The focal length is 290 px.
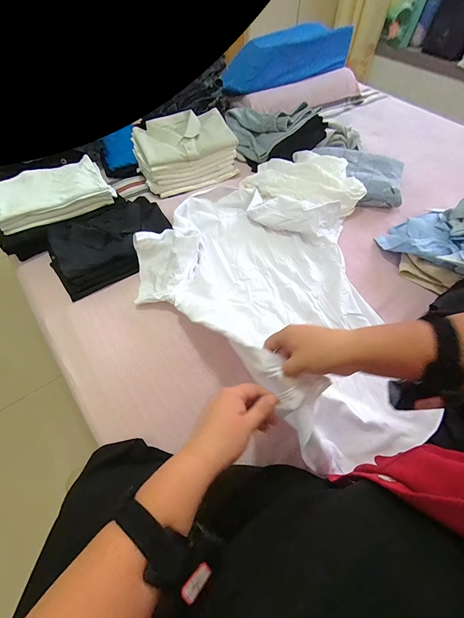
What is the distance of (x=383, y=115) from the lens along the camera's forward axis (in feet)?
4.110

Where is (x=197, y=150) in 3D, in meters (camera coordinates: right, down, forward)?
(-0.103, -0.472, 0.853)

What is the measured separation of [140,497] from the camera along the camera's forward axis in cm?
24.5

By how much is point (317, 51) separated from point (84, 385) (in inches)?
53.73

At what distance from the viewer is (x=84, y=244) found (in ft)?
2.334

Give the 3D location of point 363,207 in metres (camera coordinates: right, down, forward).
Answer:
(0.394, -0.306, 0.861)

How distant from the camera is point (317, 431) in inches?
21.03

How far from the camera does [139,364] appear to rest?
1.984ft

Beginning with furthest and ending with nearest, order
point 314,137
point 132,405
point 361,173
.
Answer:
1. point 314,137
2. point 361,173
3. point 132,405

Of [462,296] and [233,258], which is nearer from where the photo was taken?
[462,296]

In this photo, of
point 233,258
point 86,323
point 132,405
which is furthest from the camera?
point 233,258

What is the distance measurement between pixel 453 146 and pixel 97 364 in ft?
4.825

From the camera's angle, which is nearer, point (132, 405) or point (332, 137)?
point (132, 405)

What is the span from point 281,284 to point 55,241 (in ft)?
1.840

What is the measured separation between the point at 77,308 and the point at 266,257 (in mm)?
479

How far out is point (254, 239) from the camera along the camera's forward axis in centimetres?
78.0

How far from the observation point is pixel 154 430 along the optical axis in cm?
54.0

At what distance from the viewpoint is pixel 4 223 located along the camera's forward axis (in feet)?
2.289

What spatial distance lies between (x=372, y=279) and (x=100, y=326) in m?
0.676

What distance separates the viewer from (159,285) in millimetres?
681

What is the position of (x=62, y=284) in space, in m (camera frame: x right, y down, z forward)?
(-0.419, -0.060, 0.709)

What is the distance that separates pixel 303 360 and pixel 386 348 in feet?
0.289

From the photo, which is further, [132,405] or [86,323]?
[86,323]
